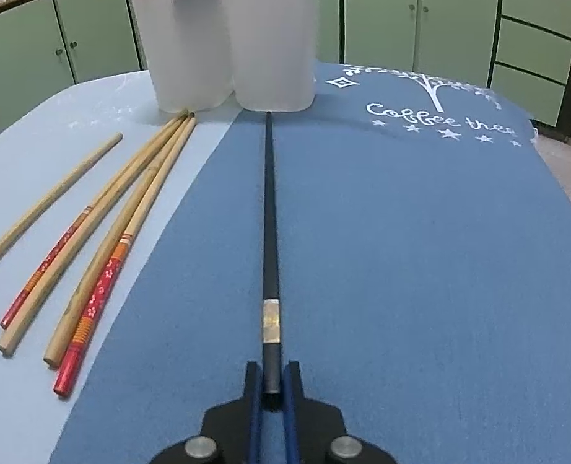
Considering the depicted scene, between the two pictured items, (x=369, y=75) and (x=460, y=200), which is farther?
(x=369, y=75)

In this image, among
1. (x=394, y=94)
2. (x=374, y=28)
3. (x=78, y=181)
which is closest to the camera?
(x=78, y=181)

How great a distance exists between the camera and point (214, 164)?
0.784ft

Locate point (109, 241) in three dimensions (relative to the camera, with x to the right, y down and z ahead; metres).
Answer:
(-0.089, 0.003, 0.178)

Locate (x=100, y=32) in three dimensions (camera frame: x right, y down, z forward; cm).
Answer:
(-84.0, -96.8, 145.5)

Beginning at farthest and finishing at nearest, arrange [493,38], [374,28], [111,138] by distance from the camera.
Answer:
[374,28]
[493,38]
[111,138]

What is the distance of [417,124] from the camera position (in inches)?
11.19

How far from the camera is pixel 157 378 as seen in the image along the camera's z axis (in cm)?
12.4

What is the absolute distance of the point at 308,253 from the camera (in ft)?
0.563

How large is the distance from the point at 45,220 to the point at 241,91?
7.37 inches

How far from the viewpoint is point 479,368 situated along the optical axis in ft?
0.399

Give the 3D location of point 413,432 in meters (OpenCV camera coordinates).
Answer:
(0.042, 0.063, 0.105)

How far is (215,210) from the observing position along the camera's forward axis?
20.1cm

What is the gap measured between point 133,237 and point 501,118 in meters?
0.324

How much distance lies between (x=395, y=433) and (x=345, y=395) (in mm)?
22

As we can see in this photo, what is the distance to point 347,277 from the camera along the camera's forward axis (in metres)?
0.160

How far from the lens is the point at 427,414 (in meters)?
0.110

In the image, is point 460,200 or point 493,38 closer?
point 460,200

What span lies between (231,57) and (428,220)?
210 millimetres

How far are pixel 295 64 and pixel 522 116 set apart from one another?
289mm

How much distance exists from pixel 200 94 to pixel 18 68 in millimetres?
1406

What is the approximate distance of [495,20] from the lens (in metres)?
1.314

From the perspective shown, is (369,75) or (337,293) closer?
(337,293)
